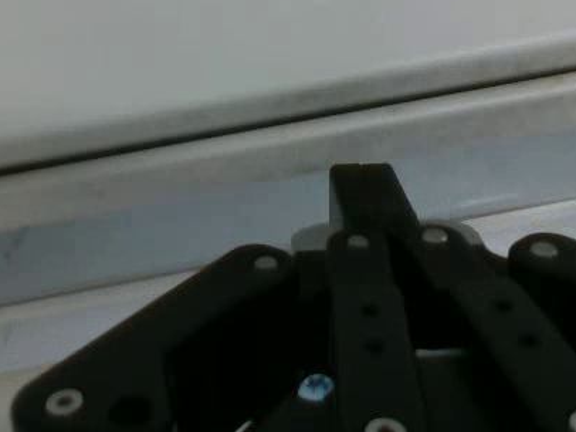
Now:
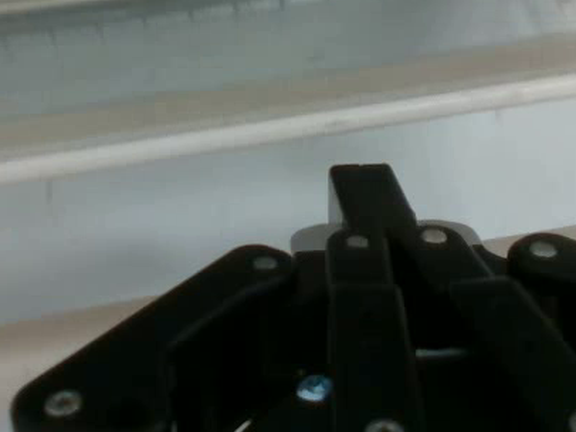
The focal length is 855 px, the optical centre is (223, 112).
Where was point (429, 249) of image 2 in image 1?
on the gripper
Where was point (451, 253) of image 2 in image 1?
on the gripper
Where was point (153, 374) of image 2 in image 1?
on the gripper
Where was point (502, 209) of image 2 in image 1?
out of view
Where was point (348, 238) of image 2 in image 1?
on the gripper
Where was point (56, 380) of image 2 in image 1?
on the gripper
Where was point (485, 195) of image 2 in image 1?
out of view
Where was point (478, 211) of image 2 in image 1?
out of view
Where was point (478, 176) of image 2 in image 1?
out of view
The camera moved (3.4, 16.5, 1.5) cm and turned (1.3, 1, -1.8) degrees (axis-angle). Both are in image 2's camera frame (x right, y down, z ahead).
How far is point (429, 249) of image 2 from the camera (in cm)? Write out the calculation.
In image 1: it moves with the camera, so can't triangulate
Depth by eye ≈ 14.5 cm
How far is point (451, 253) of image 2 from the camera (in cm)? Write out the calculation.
In image 1: it moves with the camera, so can't triangulate
Depth by eye ≈ 14.2 cm
